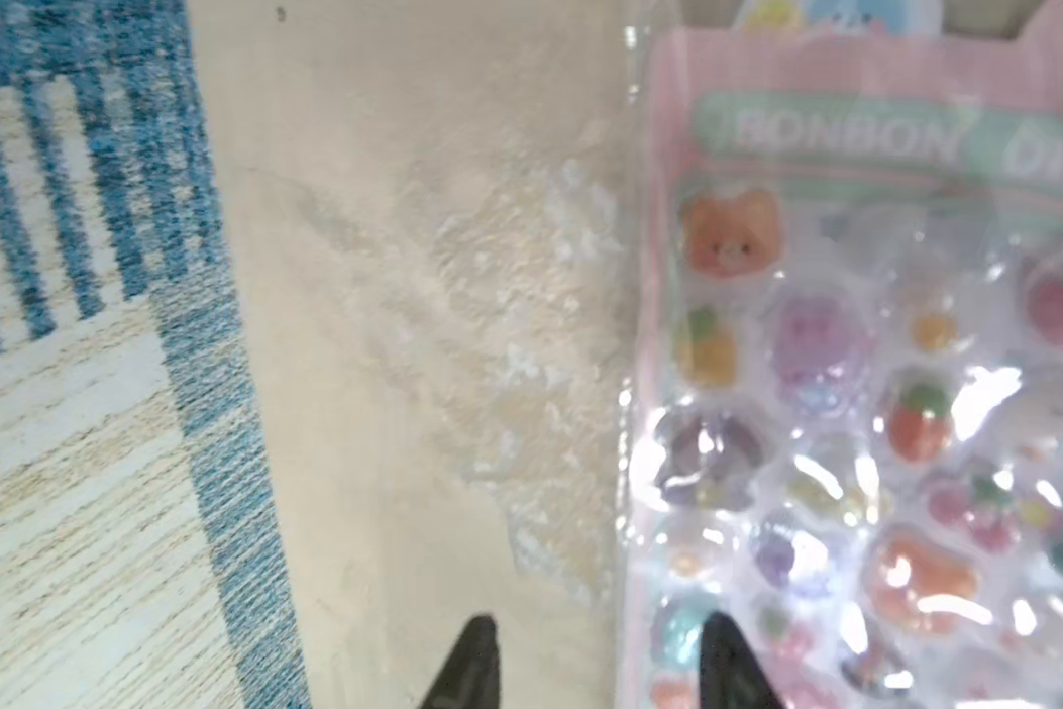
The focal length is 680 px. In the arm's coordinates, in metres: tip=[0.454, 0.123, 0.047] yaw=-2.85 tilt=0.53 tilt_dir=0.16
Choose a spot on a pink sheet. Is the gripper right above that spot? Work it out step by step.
Pink sheet: at (1028, 405)
Where the gripper would land: (685, 510)
Error right in the image ≈ 0.044 m
Error up in the image ≈ 0.036 m
Image right, in the arm's axes = (cos(yaw), sin(yaw)) = (cos(-2.85), sin(-2.85)) = (-0.958, -0.287)
Image up, in the arm's axes = (-sin(yaw), cos(yaw)) = (0.287, -0.958)
Move = error right × image right + error up × image up = 0.044 × (-0.958, -0.287) + 0.036 × (0.287, -0.958) = (-0.032, -0.047) m
Goal = tip + move = (0.454, 0.123) + (-0.032, -0.047) = (0.422, 0.076) m
Length of the move = √((-0.032)² + (-0.047)²) = 0.057 m
Lined up (within 0.02 m)? 0.057 ≥ 0.02, so no
